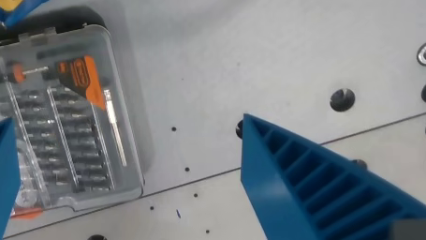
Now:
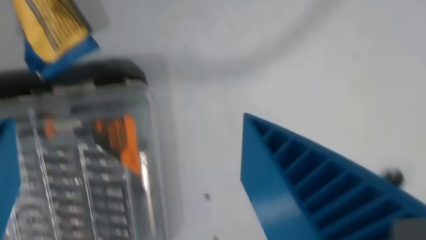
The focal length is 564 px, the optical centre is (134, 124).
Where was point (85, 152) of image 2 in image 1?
[54, 93]
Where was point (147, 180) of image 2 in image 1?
[113, 114]
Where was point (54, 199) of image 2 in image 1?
[31, 139]
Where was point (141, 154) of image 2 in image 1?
[105, 91]
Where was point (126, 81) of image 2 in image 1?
[85, 25]
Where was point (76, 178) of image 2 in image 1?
[48, 118]
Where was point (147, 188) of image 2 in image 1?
[113, 122]
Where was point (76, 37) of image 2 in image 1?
out of view
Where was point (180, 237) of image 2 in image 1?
[153, 169]
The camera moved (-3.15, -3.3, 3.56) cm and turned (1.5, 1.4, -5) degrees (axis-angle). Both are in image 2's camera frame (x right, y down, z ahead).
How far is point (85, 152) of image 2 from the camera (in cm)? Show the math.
Match in image 1: (54, 93)
Lens distortion: small
Without the rotation = (54, 93) rotated by (-1.5, -1.4, 5) degrees = (42, 100)
Parallax in y = 100 − 152 = -52 px
Pixels from centre = 100 − 124 = -24 px
Depth = (focal length × move down − pixels from centre × move ahead) ÷ parallax = (564 × (-3.3) − (-24) × 3.56) ÷ (-52) = (-1861.2 − (-85.44)) ÷ (-52) = -1775.76 ÷ (-52) = 34.1 cm
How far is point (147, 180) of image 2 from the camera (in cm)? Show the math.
Match in image 1: (113, 114)
Lens distortion: small
Without the rotation = (113, 114) rotated by (-1.5, -1.4, 5) degrees = (100, 126)
Parallax in y = 126 − 180 = -54 px
Pixels from centre = 126 − 124 = 2 px
Depth = (focal length × move down − pixels from centre × move ahead) ÷ parallax = (564 × (-3.3) − 2 × 3.56) ÷ (-54) = (-1861.2 − 7.12) ÷ (-54) = -1868.32 ÷ (-54) = 34.6 cm
